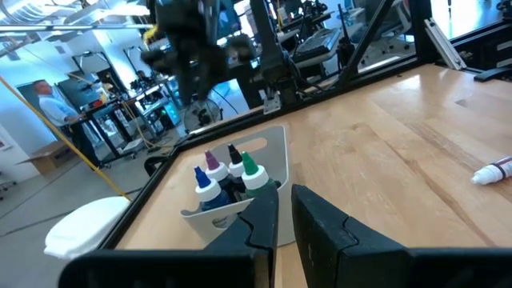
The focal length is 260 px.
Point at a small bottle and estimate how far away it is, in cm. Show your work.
Position in the image: (258, 182)
Endpoints: (241, 177), (264, 169)
Size in the image = sqrt((264 - 241)^2 + (177 - 169)^2) = 24 px
Real size: about 2.6 cm
Distance = focal length * real size / size in the image = 260 * 2.6 / 24 = 28.2 cm
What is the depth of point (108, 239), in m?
0.458
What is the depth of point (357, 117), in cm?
53.9
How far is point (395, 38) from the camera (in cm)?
327.4
